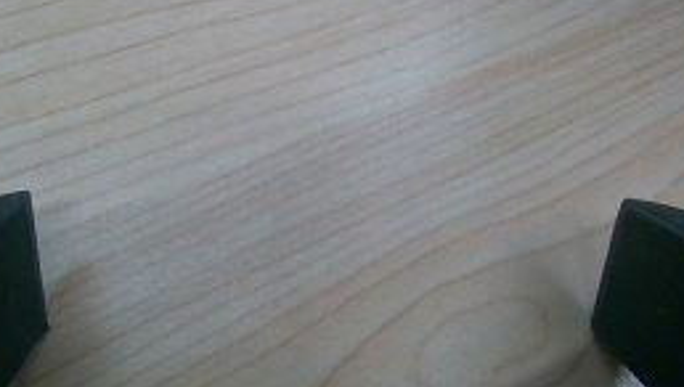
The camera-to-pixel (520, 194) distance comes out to 4.4 inches.
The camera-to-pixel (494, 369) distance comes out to 3.8 inches.
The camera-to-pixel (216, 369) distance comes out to 3.6 inches.
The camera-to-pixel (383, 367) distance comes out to 3.7 inches.
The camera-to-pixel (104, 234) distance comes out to 3.9 inches.
